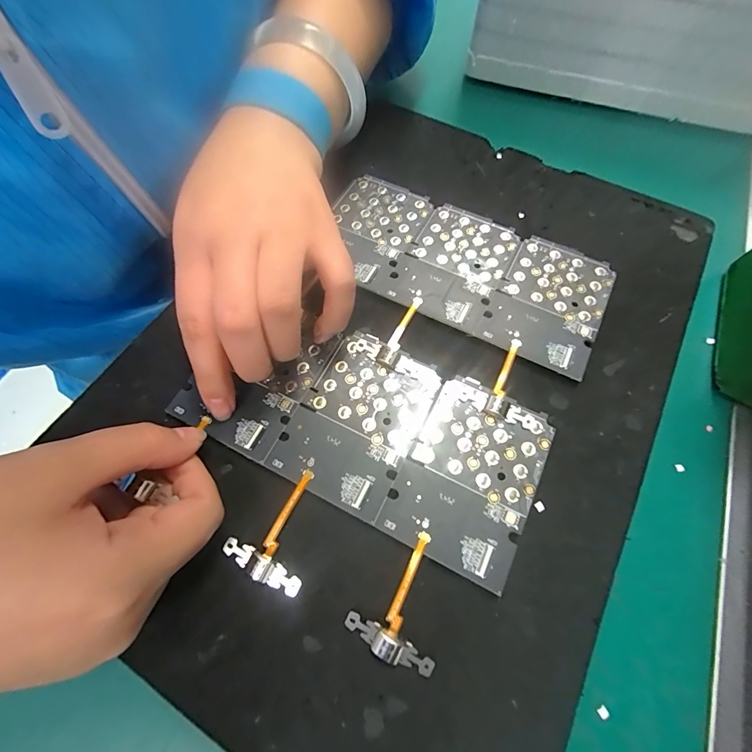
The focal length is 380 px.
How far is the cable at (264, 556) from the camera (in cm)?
15.9
